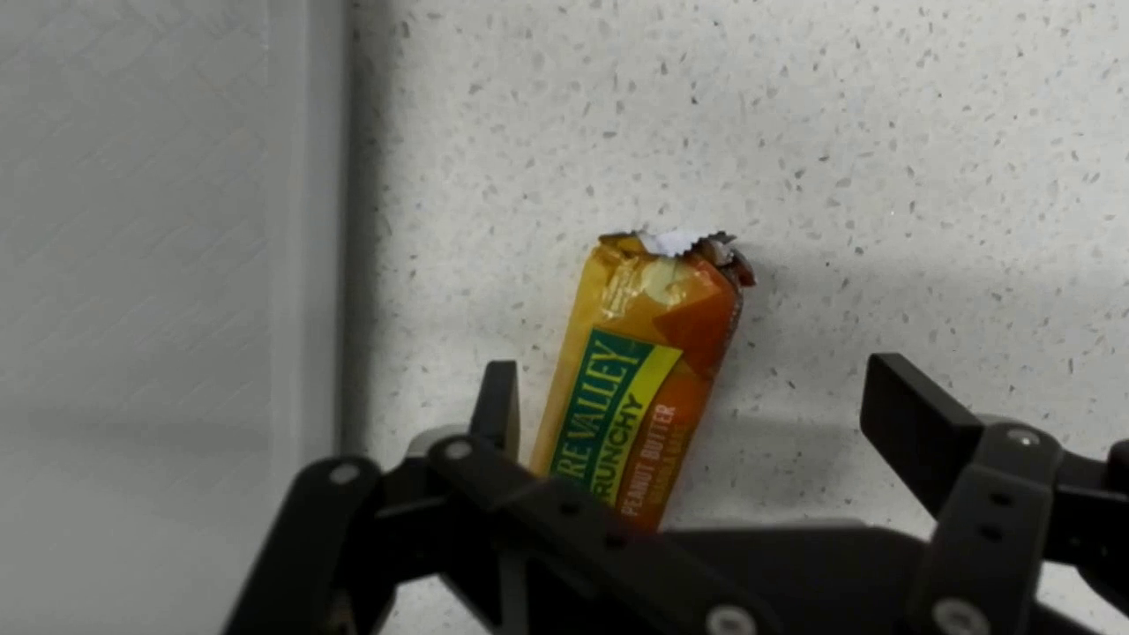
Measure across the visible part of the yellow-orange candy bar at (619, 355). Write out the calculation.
True size ≈ 4.2 cm
Edges: (565, 334), (709, 391)
Apparent size = √((709 - 565)² + (391 - 334)²) = 155 px
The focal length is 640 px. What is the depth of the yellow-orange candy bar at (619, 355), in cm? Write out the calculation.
Depth = focal length · true size / apparent size = 640 · 4.2 / 155 = 17.3 cm
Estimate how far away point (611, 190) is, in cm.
17.8
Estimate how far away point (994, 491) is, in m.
0.091
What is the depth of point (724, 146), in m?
0.178
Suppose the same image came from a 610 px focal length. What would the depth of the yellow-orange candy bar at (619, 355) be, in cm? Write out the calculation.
Depth = focal length · true size / apparent size = 610 · 4.2 / 155 = 16.5 cm
